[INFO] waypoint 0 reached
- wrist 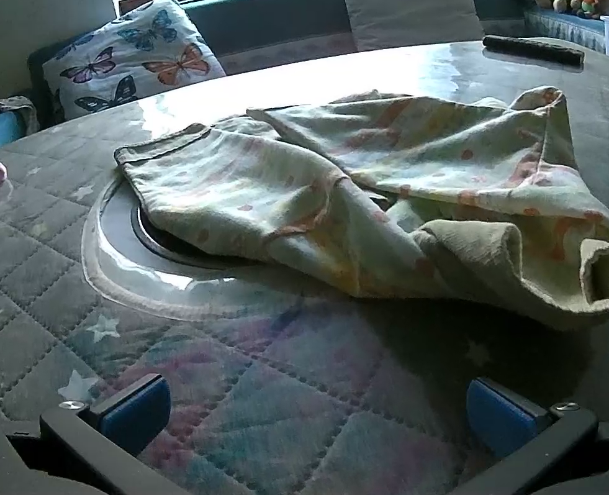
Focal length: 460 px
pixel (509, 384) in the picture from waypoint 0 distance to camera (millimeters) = 182
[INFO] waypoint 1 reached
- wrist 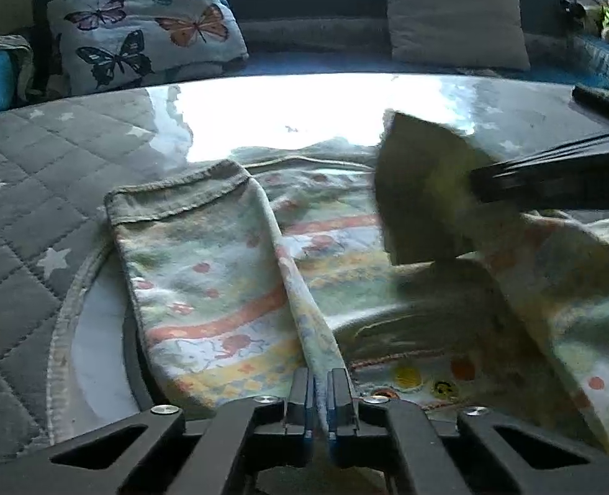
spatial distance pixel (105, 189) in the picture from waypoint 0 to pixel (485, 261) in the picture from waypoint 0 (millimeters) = 350
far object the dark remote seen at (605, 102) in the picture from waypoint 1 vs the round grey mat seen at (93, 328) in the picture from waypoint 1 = dark remote
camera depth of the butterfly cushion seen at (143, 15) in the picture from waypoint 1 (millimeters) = 1325
